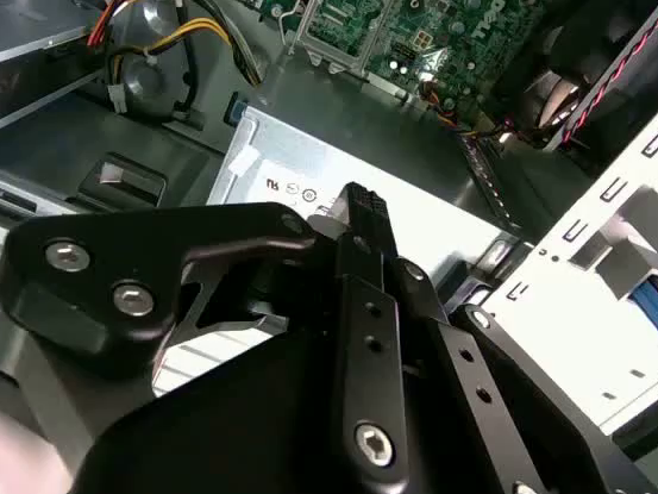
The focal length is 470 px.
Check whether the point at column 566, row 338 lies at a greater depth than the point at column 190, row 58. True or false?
true
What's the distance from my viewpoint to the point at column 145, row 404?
66 millimetres
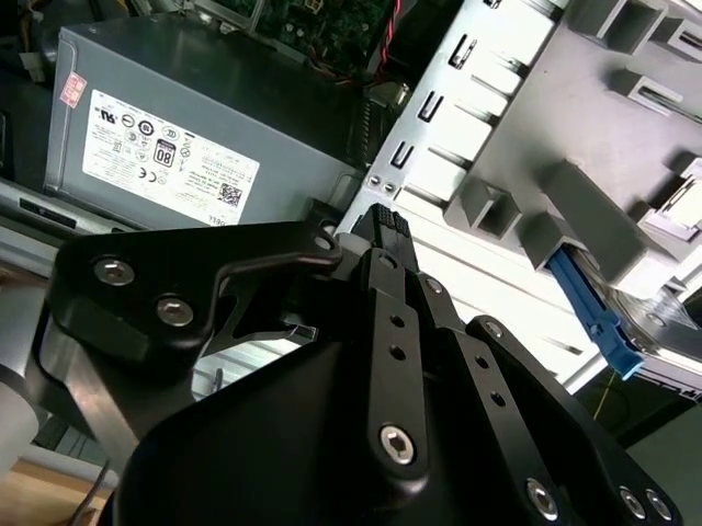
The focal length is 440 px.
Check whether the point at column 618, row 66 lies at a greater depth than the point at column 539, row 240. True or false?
false
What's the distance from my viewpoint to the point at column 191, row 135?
195 millimetres
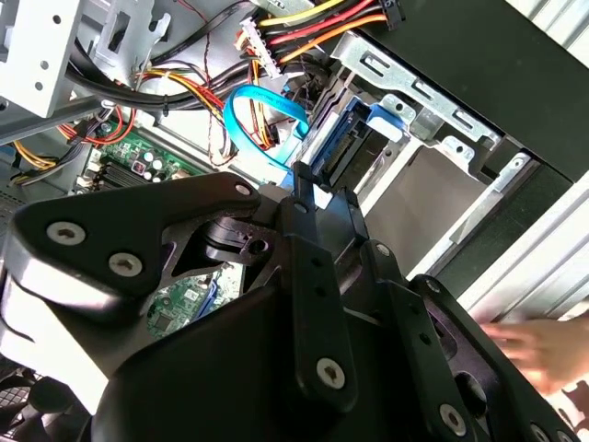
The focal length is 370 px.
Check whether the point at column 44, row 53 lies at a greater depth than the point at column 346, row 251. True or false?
true
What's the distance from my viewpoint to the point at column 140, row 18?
239 millimetres
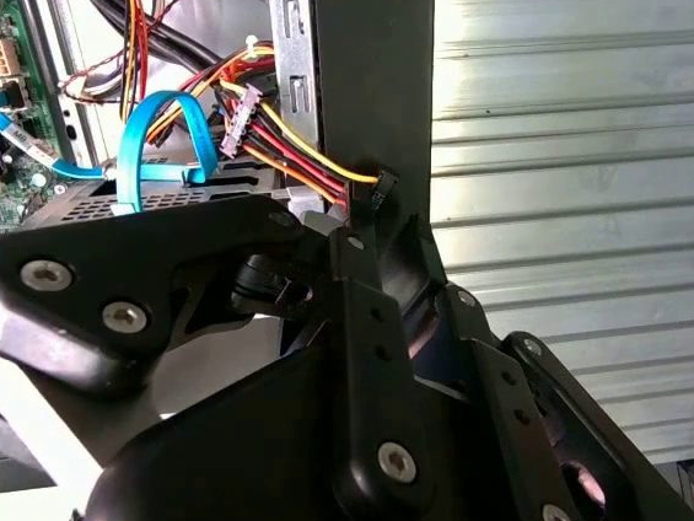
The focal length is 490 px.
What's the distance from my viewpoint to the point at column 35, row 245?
72 millimetres
